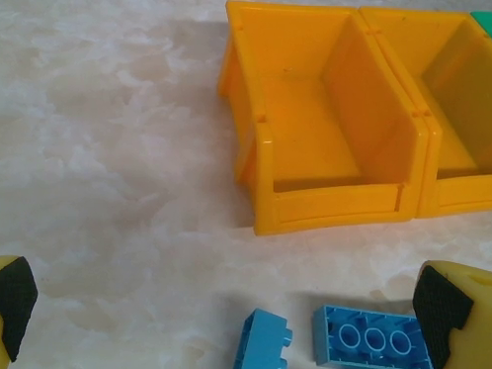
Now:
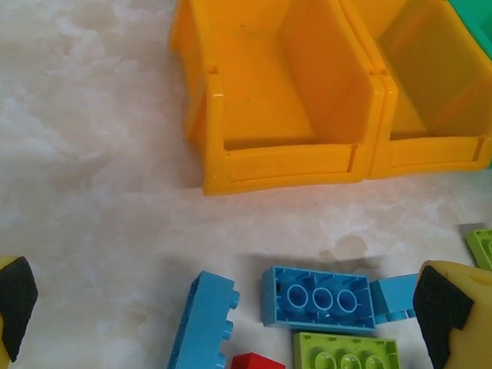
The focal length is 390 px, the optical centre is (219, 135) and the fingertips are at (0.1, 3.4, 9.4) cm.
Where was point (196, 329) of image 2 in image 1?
[251, 365]
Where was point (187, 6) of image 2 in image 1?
[235, 58]
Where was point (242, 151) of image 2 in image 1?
[291, 193]
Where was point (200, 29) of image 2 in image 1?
[248, 80]
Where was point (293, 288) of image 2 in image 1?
[345, 328]
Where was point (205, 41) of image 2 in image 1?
[254, 91]
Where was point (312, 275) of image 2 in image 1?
[363, 315]
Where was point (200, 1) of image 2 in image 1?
[247, 54]
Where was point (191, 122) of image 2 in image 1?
[241, 165]
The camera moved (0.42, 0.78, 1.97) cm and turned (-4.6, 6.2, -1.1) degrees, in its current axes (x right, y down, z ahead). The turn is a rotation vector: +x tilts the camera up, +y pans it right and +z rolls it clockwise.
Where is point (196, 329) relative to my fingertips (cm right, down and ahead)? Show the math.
In image 1: (251, 365)
Lens distortion: small
With the camera's turn undone = (251, 365) rotated by (4.6, -6.2, 1.1) degrees = (204, 324)
Disparity in x = 204 - 196 = 8 px, too small to triangulate
Estimated depth ≈ 19.5 cm
Right of the camera = (x - centre x) * depth / focal length = (196 - 219) * 19.5 / 390 = -1.1 cm
Down from the camera = (y - centre y) * depth / focal length = (329 - 135) * 19.5 / 390 = 9.7 cm
Offset = (right, down, depth) - fingertips = (-1.1, 9.7, 19.5) - (0.1, 3.4, 9.4) = (-1.2, 6.3, 10.1) cm
Is that point where the fingertips would close? no
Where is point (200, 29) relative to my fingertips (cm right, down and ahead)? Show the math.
In image 1: (248, 80)
Lens distortion: small
With the camera's turn undone = (248, 80) rotated by (4.6, -6.2, 1.1) degrees = (207, 48)
Disparity in y = 48 - 29 = 19 px
Pixels from centre = 48 - 135 = -87 px
Depth = (focal length * move down - pixels from centre * move ahead) / disparity = (390 * 0.78 - (-87) * 1.97) / 19 = (304.2 - (-171.39)) / 19 = 475.59 / 19 = 25.0 cm
Right of the camera = (x - centre x) * depth / focal length = (200 - 219) * 25.0 / 390 = -1.2 cm
Down from the camera = (y - centre y) * depth / focal length = (29 - 135) * 25.0 / 390 = -6.8 cm
Offset = (right, down, depth) - fingertips = (-1.2, -6.8, 25.0) - (0.1, 3.4, 9.4) = (-1.3, -10.2, 15.6) cm
Is that point where the fingertips would close? no
